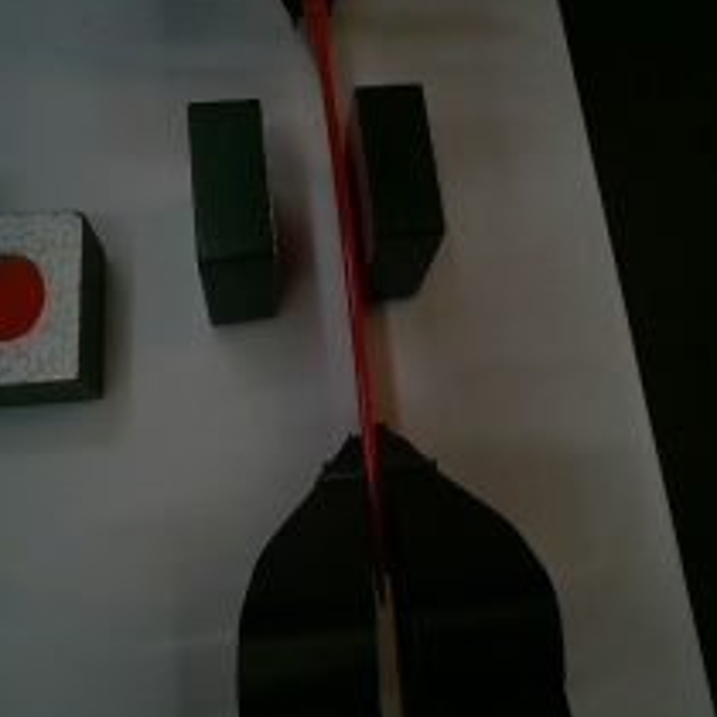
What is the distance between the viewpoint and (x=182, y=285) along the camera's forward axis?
156 mm

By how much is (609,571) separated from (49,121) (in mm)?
201

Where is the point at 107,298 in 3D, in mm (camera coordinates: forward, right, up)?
(153, -73, 13)

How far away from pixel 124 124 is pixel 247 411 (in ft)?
0.264

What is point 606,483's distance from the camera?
0.520 ft

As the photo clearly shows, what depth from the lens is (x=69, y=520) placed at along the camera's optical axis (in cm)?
14.1

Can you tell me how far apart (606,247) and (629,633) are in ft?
0.300

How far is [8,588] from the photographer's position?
0.450 feet

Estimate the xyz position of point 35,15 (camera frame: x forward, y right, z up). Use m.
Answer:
(0.173, -0.106, 0.085)

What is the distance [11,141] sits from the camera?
0.164m

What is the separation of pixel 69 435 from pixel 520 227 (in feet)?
0.476

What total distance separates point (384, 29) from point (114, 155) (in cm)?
9.6

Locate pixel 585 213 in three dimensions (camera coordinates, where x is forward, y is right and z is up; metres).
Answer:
(0.178, 0.077, 0.037)

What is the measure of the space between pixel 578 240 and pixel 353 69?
87 millimetres

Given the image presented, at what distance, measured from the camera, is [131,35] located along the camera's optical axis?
0.568ft

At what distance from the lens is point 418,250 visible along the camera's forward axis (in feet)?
0.443

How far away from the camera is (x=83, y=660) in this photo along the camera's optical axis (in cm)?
13.3

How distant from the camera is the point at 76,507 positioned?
0.142m
